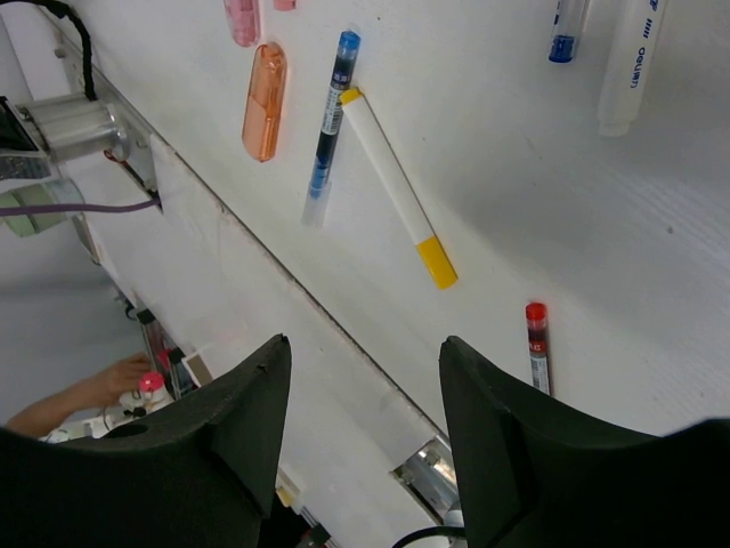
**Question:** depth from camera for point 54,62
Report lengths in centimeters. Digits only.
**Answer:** 57.9

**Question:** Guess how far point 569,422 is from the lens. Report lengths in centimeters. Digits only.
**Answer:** 7.6

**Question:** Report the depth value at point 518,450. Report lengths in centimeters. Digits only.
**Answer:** 7.2

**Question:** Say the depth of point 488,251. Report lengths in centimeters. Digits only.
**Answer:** 23.4

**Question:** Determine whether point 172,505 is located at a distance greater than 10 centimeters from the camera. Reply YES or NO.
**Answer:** NO.

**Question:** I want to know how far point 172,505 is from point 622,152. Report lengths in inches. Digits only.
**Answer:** 7.0

